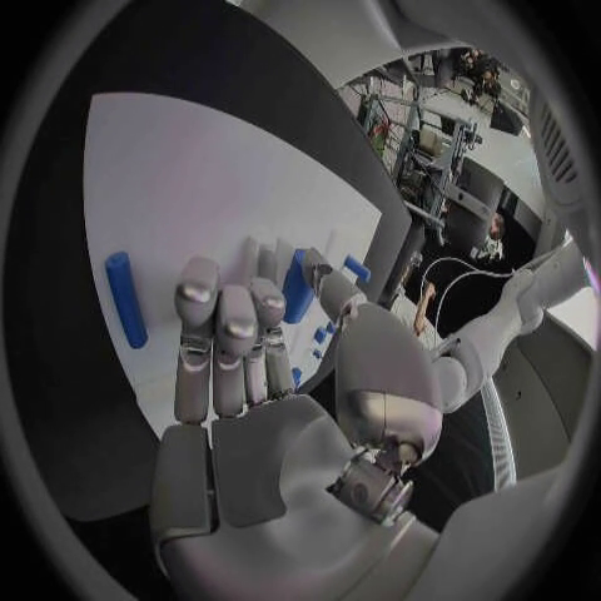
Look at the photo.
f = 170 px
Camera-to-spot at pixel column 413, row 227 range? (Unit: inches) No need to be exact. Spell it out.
forty-three inches
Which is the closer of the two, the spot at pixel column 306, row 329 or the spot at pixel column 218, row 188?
the spot at pixel column 218, row 188
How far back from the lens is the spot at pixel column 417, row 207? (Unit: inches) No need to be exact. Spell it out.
thirty-nine inches
